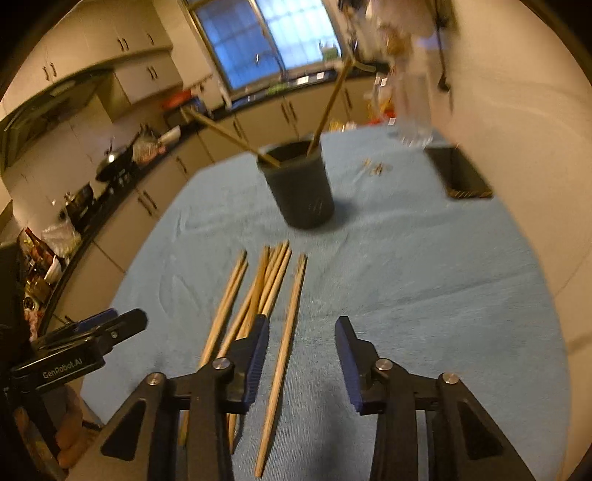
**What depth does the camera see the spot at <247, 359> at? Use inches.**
3.3 in or so.

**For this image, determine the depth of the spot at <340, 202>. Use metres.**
Depth: 0.312 m.

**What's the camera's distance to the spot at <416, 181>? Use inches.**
The camera is 11.7 in from the spot at <416, 181>.

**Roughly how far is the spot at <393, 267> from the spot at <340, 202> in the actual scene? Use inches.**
About 5.3 in apart.

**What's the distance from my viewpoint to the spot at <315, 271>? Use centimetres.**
About 24.8 cm.

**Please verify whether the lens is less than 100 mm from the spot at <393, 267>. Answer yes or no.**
no

